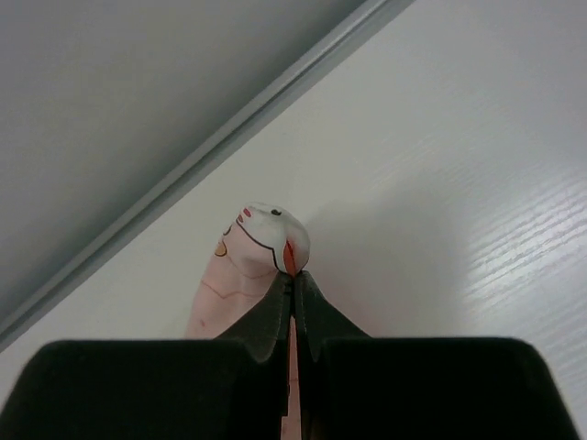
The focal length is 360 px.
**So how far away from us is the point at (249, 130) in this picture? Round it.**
11 inches

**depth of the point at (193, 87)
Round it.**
11 inches

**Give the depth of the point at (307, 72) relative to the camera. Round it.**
11 inches

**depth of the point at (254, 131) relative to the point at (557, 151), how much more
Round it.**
3 inches

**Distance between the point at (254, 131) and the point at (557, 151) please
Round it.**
8 inches

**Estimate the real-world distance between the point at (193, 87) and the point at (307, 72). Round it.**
3 inches

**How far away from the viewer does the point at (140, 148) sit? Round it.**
12 inches

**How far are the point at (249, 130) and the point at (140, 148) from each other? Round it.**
4 inches

